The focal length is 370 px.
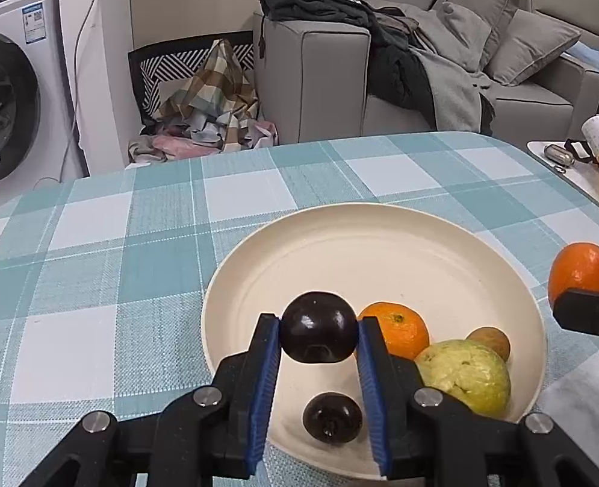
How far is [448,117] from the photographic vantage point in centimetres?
93.4

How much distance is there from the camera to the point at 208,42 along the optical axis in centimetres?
132.4

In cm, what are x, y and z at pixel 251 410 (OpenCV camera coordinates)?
(-1.1, 3.8, 7.9)

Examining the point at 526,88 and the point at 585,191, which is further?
the point at 526,88

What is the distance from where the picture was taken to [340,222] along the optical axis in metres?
0.270

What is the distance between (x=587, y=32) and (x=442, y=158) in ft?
7.600

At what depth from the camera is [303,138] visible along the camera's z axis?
3.115 ft

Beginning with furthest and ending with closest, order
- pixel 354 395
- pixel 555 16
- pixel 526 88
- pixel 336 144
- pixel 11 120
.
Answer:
pixel 555 16
pixel 526 88
pixel 11 120
pixel 336 144
pixel 354 395

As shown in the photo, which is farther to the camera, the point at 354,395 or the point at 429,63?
the point at 429,63

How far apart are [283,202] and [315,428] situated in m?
0.213

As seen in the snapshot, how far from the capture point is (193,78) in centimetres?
130.9

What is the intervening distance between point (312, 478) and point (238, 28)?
5.231 feet

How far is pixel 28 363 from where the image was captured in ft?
0.595

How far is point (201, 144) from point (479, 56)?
3.364 ft

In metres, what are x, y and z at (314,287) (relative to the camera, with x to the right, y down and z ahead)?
(0.010, 0.028, 0.237)

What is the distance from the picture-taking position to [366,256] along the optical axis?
0.257 meters

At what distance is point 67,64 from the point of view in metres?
0.815

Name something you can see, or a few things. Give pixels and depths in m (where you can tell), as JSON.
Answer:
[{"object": "small orange mandarin", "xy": [398, 328], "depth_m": 0.171}, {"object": "cream round plate", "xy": [377, 238], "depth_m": 0.269}, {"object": "brown kiwi", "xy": [491, 342]}, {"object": "yellow-green guava", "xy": [467, 375], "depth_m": 0.133}]
